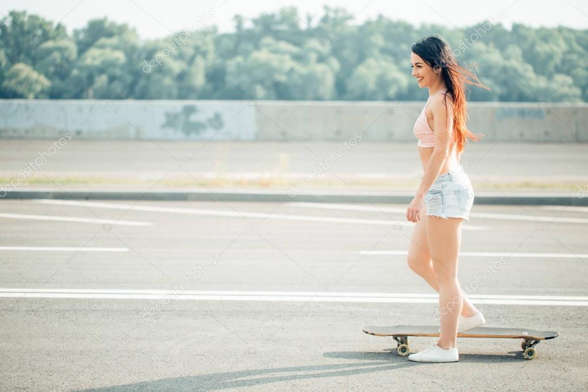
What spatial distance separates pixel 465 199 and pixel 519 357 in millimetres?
1149

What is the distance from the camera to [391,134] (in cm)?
2466

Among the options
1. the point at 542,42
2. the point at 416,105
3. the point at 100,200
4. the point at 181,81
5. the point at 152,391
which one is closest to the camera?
the point at 152,391

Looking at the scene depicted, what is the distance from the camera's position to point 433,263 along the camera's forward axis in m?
4.45

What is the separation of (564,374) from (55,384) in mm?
2964

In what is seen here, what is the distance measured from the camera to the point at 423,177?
14.3 ft

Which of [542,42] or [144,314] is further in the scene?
[542,42]

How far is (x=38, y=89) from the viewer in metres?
32.0

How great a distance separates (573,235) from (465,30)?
138ft

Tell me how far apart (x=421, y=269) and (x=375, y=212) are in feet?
23.9

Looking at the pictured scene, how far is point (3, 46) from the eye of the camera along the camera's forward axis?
26268mm

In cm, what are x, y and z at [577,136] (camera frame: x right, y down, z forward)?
(968, -203, 2475)

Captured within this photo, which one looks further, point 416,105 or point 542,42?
point 542,42

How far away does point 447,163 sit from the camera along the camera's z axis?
440cm

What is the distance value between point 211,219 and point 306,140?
1337cm

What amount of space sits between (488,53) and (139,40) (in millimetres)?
21461

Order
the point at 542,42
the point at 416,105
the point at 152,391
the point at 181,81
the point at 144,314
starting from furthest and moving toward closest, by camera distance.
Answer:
1. the point at 181,81
2. the point at 542,42
3. the point at 416,105
4. the point at 144,314
5. the point at 152,391

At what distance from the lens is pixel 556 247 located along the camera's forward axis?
8.71 m

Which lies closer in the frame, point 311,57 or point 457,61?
point 457,61

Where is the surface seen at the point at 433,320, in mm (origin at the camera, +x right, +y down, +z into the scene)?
(1056, 943, 5464)

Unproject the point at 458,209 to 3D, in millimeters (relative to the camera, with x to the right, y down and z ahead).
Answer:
(988, 79, 4344)

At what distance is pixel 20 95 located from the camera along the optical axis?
29.4m

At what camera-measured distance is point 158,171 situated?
54.6 ft
